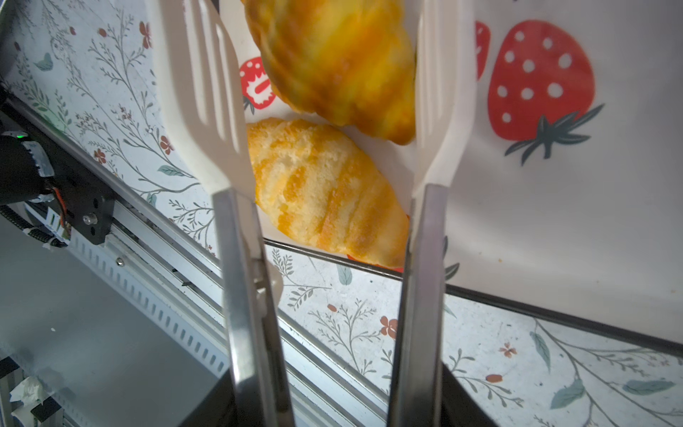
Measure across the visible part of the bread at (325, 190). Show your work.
True size ≈ 6.3 cm
Opposite edges: (310, 245), (343, 133)
Size in pixels = √((343 - 310)² + (245 - 133)²) = 117 px
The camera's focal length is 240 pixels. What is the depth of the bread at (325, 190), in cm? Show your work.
Distance = focal length × true size / size in pixels = 240 × 6.3 / 117 = 12.9 cm
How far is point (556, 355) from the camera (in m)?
0.158
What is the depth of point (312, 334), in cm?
21.5
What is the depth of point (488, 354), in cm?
17.2
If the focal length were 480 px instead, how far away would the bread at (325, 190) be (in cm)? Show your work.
Distance = focal length × true size / size in pixels = 480 × 6.3 / 117 = 25.8 cm
